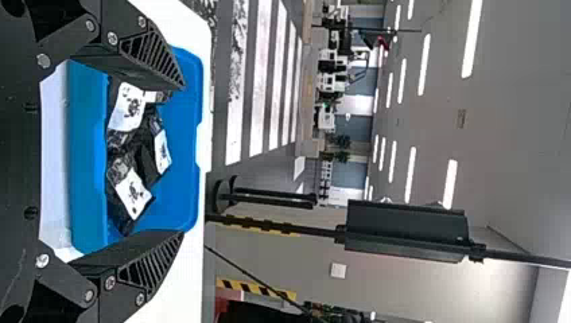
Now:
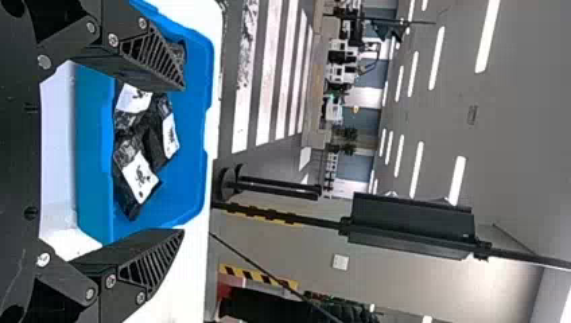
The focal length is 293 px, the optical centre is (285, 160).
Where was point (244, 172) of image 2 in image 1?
[238, 184]
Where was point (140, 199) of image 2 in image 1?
[134, 215]
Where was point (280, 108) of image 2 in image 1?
[273, 118]
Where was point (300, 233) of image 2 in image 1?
[297, 242]
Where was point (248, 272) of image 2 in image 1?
[245, 284]
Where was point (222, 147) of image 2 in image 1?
[216, 159]
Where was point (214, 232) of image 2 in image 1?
[210, 244]
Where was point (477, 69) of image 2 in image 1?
[463, 74]
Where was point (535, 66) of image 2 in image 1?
[518, 70]
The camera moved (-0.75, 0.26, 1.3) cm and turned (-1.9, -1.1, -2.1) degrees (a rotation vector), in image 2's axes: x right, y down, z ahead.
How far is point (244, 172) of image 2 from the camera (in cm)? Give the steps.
Match in image 1: (238, 184)
Lens distortion: small
Without the rotation = (238, 184) rotated by (1.9, 1.1, 2.1) degrees = (243, 173)
Disparity in x = 243 − 244 = -1 px, too small to triangulate
Estimated depth ≈ 330.9 cm
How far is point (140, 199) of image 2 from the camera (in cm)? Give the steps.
Match in image 1: (134, 215)
Lens distortion: small
Without the rotation = (134, 215) rotated by (1.9, 1.1, 2.1) degrees = (140, 199)
Disparity in x = 140 − 140 = 0 px, too small to triangulate
Estimated depth ≈ 43.6 cm
